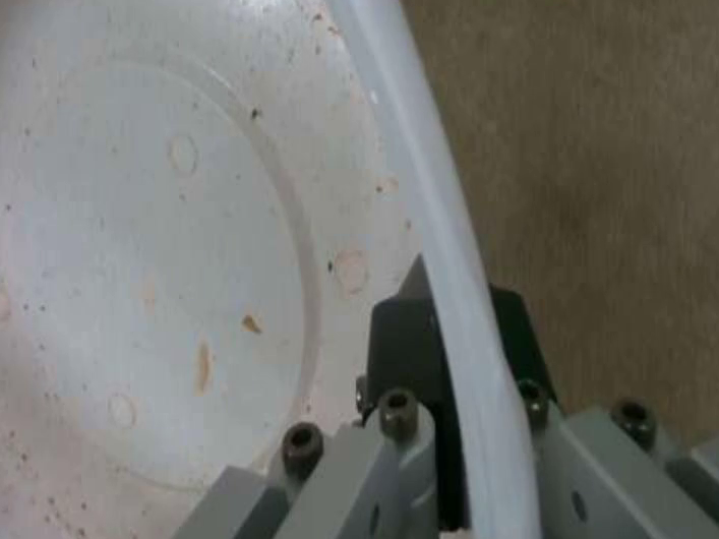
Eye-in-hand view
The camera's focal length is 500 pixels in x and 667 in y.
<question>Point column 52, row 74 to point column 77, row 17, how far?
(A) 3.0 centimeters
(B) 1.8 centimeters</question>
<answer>B</answer>
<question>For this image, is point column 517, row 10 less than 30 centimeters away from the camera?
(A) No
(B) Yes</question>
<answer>A</answer>
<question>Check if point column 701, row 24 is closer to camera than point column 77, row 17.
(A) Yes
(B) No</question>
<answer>B</answer>
